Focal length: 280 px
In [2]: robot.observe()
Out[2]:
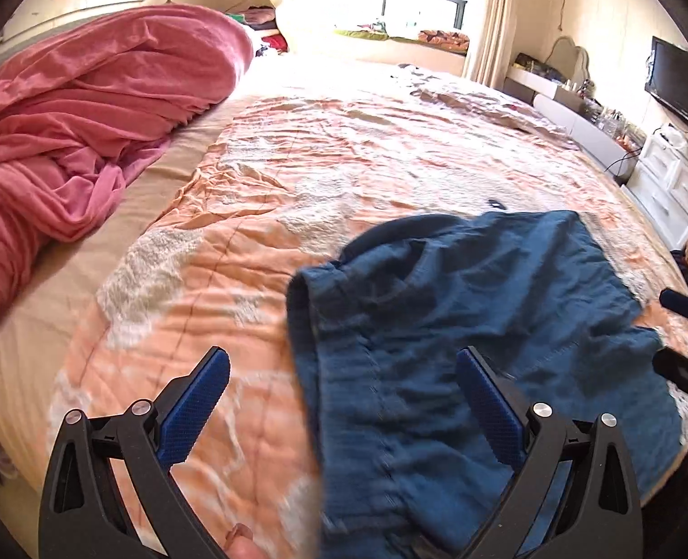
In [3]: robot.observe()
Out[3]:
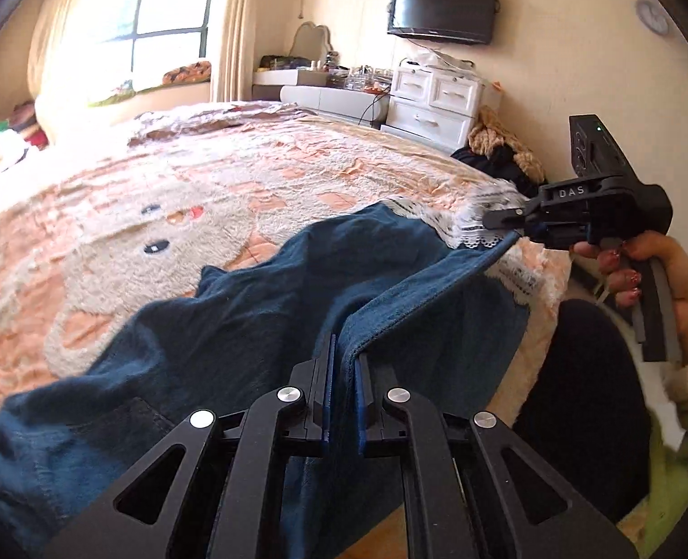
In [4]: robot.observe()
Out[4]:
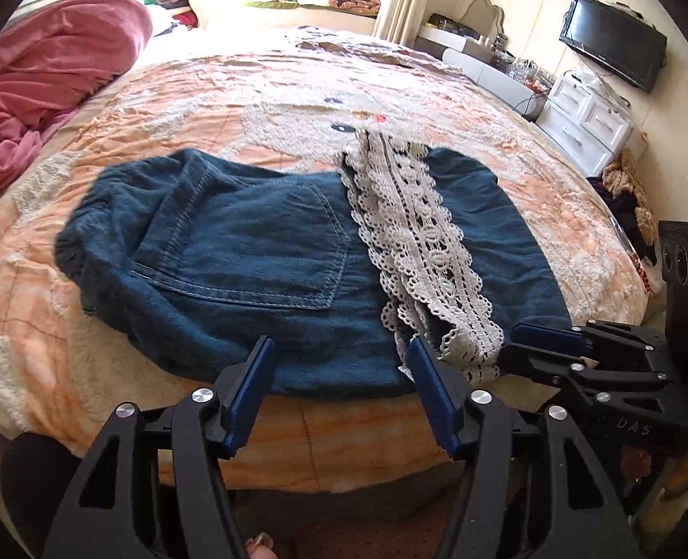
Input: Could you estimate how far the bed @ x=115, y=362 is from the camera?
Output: about 10.9 cm
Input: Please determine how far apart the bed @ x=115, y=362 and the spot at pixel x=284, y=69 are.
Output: about 61.8 cm
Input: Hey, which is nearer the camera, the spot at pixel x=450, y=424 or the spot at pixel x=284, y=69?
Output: the spot at pixel x=450, y=424
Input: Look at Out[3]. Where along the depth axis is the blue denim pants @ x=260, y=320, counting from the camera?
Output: about 14.0 cm
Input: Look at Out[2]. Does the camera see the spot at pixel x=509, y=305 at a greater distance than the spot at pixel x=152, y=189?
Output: no
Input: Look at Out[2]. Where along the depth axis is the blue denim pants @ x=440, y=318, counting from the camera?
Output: about 19.1 cm
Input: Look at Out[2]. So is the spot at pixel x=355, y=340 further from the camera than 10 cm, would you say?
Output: yes
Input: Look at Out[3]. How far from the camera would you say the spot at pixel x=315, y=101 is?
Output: about 176.1 cm
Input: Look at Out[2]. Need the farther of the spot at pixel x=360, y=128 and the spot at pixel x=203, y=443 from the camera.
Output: the spot at pixel x=360, y=128
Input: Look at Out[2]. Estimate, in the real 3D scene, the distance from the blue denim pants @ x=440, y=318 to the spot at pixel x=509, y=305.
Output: about 6.6 cm
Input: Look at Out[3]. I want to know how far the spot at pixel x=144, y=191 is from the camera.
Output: about 35.5 cm
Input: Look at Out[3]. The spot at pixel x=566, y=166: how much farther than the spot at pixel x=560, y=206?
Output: about 89.2 cm
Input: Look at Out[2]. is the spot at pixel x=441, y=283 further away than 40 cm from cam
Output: no
